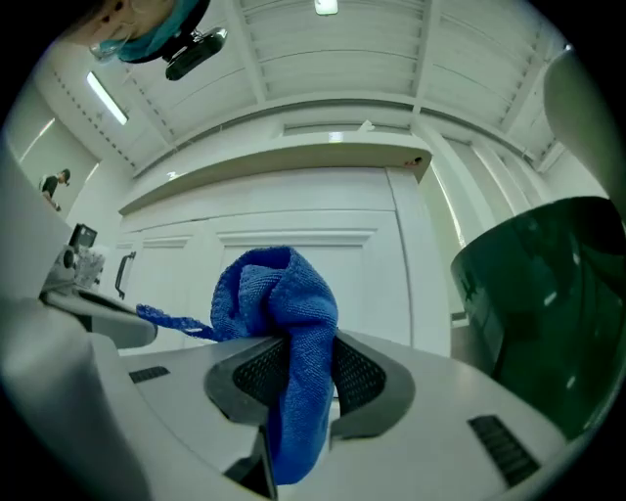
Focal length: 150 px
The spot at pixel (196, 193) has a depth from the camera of 10 inches.
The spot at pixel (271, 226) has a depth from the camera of 8 inches.
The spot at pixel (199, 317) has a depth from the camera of 6 inches.
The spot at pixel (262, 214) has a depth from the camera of 8 inches.
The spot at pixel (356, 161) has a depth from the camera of 8 inches.
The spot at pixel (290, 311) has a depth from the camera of 3 inches.
